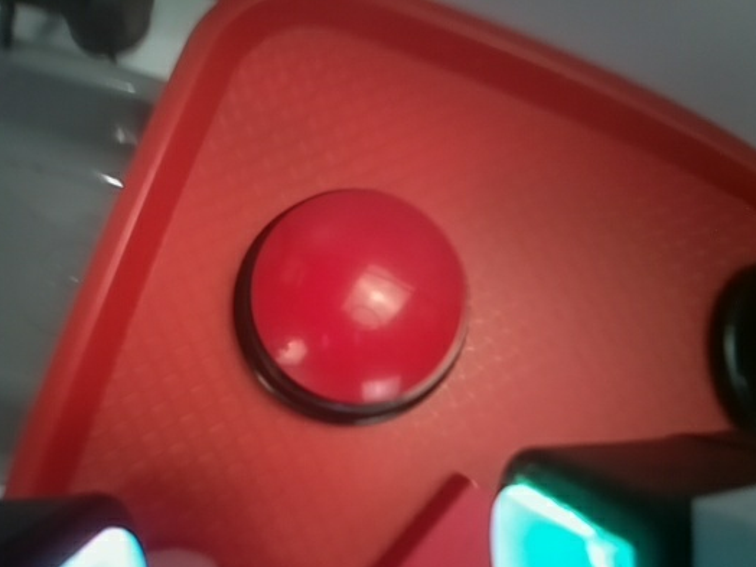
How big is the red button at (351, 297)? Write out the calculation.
Actual size ≈ 7.8 cm
Opposite edges: (351, 191), (351, 420)
Apparent size = 420 - 191 = 229 px
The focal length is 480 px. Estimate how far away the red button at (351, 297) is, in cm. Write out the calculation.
Distance = focal length · actual size / apparent size = 480 · 7.8 / 229 = 16.3 cm
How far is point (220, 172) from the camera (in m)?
0.190
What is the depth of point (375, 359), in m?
0.153
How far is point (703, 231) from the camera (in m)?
0.201
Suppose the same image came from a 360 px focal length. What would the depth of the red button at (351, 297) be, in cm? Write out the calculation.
Distance = focal length · actual size / apparent size = 360 · 7.8 / 229 = 12.3 cm
